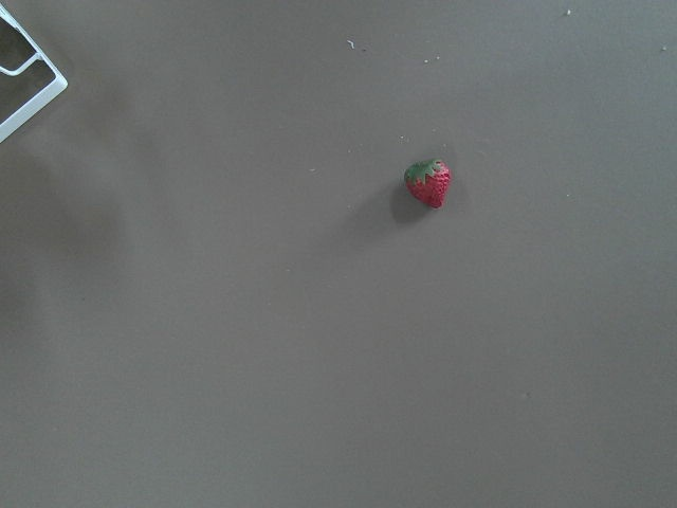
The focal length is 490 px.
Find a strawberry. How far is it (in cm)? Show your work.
Location: (428, 177)
Endpoints: (405, 173), (448, 187)
Size in the image = √((448 - 405)² + (187 - 173)²) = 45 px
Actual size ≈ 3.3 cm
Distance = focal length · actual size / size in the image = 490 · 3.3 / 45 = 35.9 cm
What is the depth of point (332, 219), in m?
0.378
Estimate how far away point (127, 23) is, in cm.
38.8
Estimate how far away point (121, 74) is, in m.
0.385
